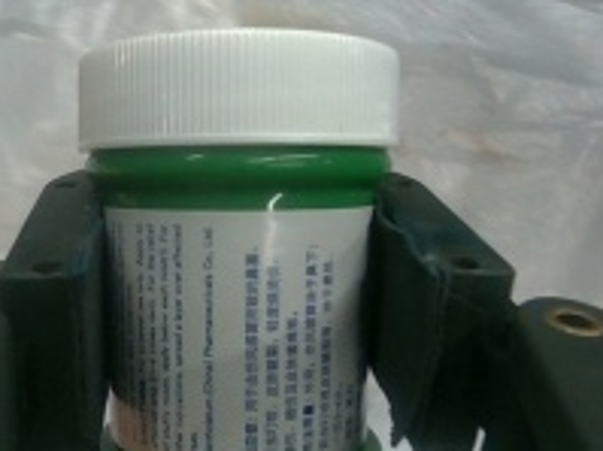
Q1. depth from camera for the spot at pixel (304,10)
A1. About 39.5 cm.

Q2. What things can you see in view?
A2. I can see a green jar with a white lid, dark gripper fingers and a wrinkled greyish background.

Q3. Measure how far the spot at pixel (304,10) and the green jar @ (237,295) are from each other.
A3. About 33.5 cm.

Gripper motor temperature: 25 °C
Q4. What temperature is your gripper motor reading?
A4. 25 °C

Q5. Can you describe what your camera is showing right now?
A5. A green jar with a ribbed white lid is between my two dark gripper fingers. Its pale label carries small printed text in English and Chinese, turned sideways. Behind it is a pale grey, wrinkled and slightly shiny surface.

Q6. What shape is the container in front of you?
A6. Cylindrical

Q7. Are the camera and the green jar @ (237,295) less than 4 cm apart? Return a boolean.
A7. False

